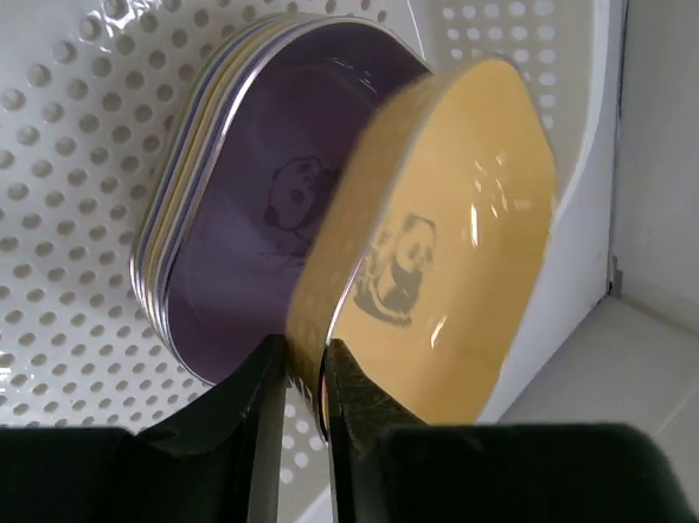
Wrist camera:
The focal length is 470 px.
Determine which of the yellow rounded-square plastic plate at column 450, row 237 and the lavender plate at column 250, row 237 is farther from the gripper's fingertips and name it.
yellow rounded-square plastic plate

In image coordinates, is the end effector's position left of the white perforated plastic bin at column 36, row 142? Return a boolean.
false

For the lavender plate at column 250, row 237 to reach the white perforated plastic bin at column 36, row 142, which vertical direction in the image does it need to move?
up

